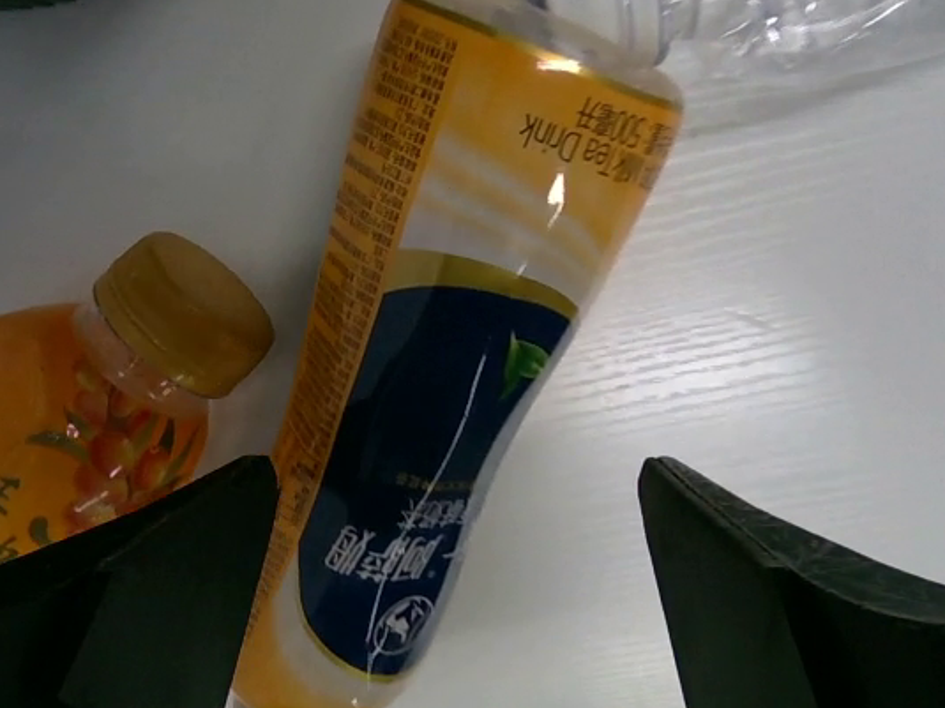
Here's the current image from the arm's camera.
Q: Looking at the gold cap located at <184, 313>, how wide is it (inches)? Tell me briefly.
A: Approximately 1.5 inches.
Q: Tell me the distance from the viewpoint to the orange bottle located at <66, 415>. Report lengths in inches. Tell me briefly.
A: Approximately 6.0 inches.
